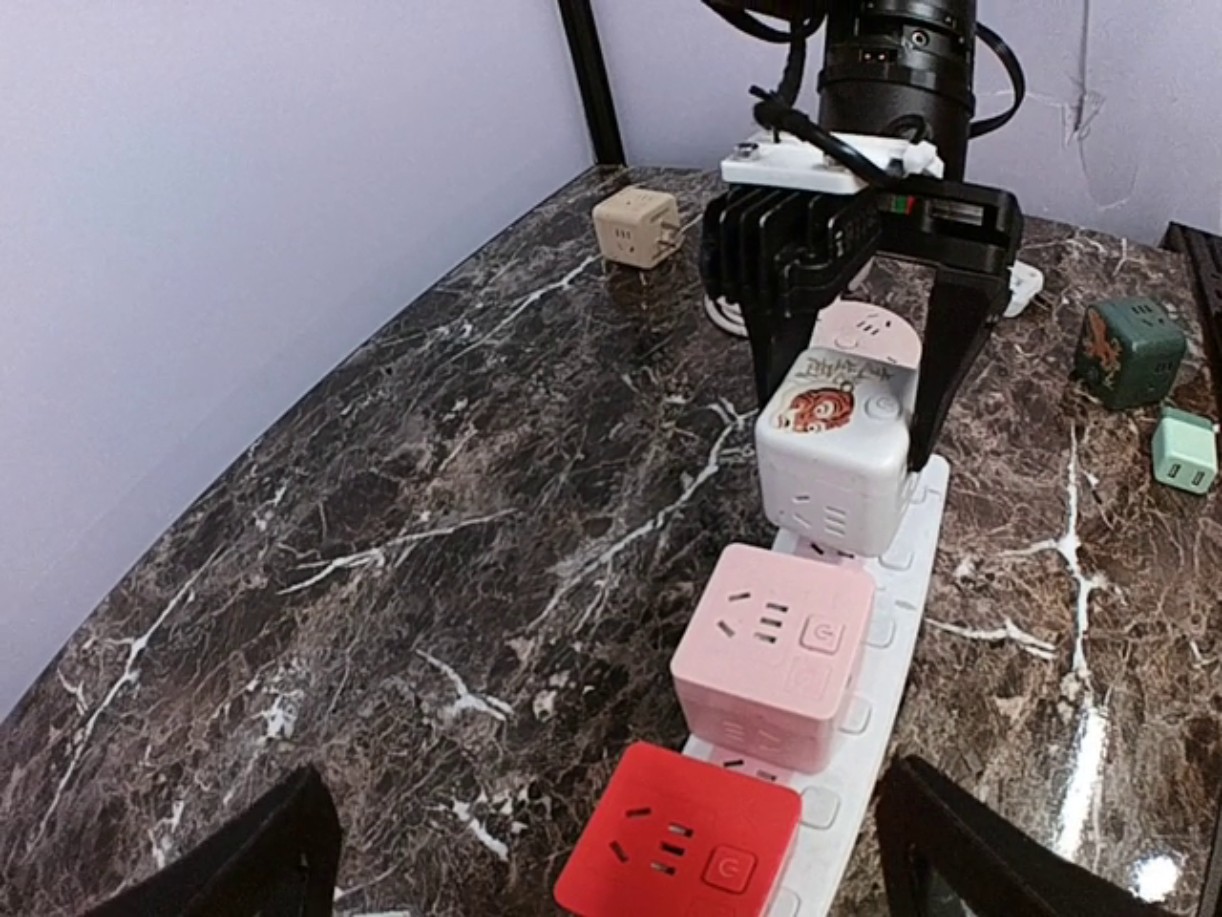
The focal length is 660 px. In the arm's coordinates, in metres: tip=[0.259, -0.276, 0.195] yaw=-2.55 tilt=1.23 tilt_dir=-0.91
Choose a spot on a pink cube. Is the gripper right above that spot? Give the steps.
Pink cube: at (766, 663)
Where the gripper would land: (675, 892)
Gap right in the image: about 0.034 m
Gap up in the image: about 0.071 m
Image right, in the arm's axes = (cos(yaw), sin(yaw)) = (cos(-2.55), sin(-2.55)) = (-0.830, -0.558)
Image up, in the arm's axes = (-sin(yaw), cos(yaw)) = (0.558, -0.830)
Move = gap right * image right + gap up * image up = 0.034 * (-0.830, -0.558) + 0.071 * (0.558, -0.830) = (0.011, -0.078) m
Goal = tip + move = (0.259, -0.276) + (0.011, -0.078) = (0.270, -0.354) m
Length of the move = sqrt(0.011^2 + (-0.078)^2) = 0.079 m
Lined up (within 0.02 m)? 0.079 >= 0.02, so no
